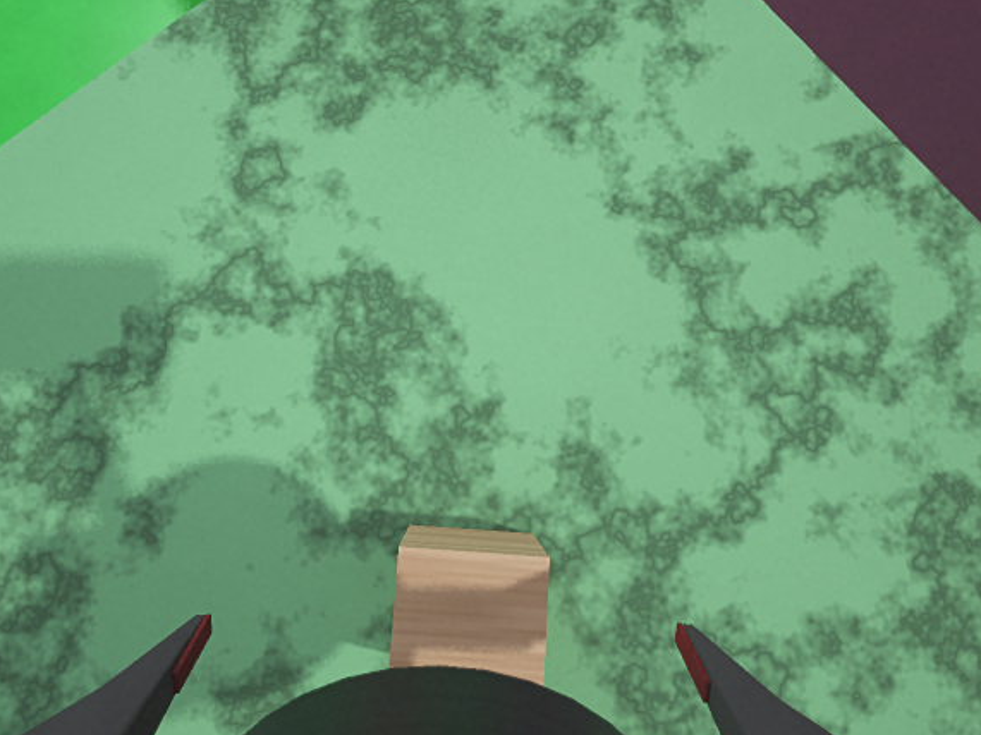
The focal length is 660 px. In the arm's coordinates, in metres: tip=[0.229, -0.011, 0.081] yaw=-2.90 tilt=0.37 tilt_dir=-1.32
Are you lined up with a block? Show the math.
Block: at (471, 601)
Going straight down, the gripper lands at: (447, 585)
Error right in the picture ≈ 0.007 m
Error up in the picture ≈ -0.004 m
Picture right, in the arm's axes = (cos(yaw), sin(yaw)) = (cos(-2.90), sin(-2.90)) = (-0.971, -0.239)
Picture up, in the arm's axes = (-sin(yaw), cos(yaw)) = (0.239, -0.971)
Move = error right * picture right + error up * picture up = 0.007 * (-0.971, -0.239) + (-0.004) * (0.239, -0.971) = (-0.008, 0.002) m
Goal = tip + move = (0.229, -0.011) + (-0.008, 0.002) = (0.221, -0.009) m
Length of the move = sqrt((-0.008)^2 + 0.002^2) = 0.008 m
Lined up (within 0.02 m)? 0.008 < 0.02, so yes
